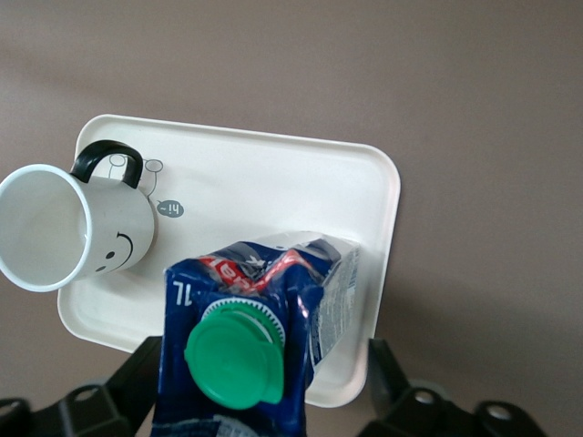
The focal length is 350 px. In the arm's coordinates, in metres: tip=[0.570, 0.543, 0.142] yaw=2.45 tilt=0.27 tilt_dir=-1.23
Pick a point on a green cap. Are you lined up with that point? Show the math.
Green cap: pixel (233, 352)
Going straight down, the gripper lands at: (270, 348)
Gap right in the image ≈ 0.004 m
Gap up in the image ≈ 0.017 m
Image right, in the arm's axes = (cos(yaw), sin(yaw)) = (cos(2.45), sin(2.45)) = (-0.770, 0.638)
Image up, in the arm's axes = (-sin(yaw), cos(yaw)) = (-0.638, -0.770)
Move = gap right × image right + gap up × image up = 0.004 × (-0.770, 0.638) + 0.017 × (-0.638, -0.770) = (-0.014, -0.011) m
New position = tip + move = (0.570, 0.543) + (-0.014, -0.011) = (0.556, 0.532) m
Distance to move = √((-0.014)² + (-0.011)²) = 0.018 m
Lined up (within 0.02 m)? 0.018 < 0.02, so yes
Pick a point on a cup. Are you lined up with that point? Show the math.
Cup: pixel (71, 228)
Going straight down, the gripper lands at: (270, 348)
Gap right in the image ≈ -0.223 m
Gap up in the image ≈ 0.058 m
Image right, in the arm's axes = (cos(yaw), sin(yaw)) = (cos(2.45), sin(2.45)) = (-0.770, 0.638)
Image up, in the arm's axes = (-sin(yaw), cos(yaw)) = (-0.638, -0.770)
Move = gap right × image right + gap up × image up = -0.223 × (-0.770, 0.638) + 0.058 × (-0.638, -0.770) = (0.135, -0.187) m
New position = tip + move = (0.570, 0.543) + (0.135, -0.187) = (0.705, 0.356) m
Distance to move = √(0.135² + (-0.187)²) = 0.231 m
Lined up (within 0.02 m)? 0.231 ≥ 0.02, so no
